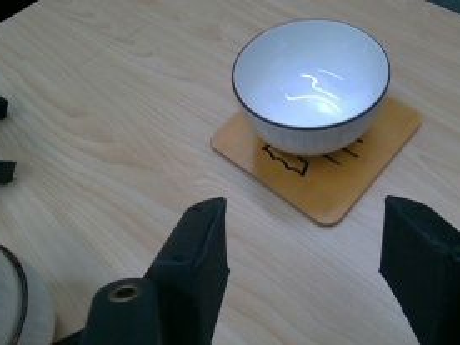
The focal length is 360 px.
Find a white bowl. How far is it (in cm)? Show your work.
Position in the image: (312, 67)
Opposite edges: (234, 87), (387, 87)
Span in pixels = 387 - 234 = 153 px
True span ≈ 11.1 cm
Depth = focal length * true span / span in pixels = 360 * 11.1 / 153 = 26.1 cm
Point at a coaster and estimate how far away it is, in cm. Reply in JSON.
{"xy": [322, 182], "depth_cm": 29.6}
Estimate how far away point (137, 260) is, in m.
0.284
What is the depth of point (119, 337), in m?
0.055
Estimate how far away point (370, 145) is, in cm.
30.9
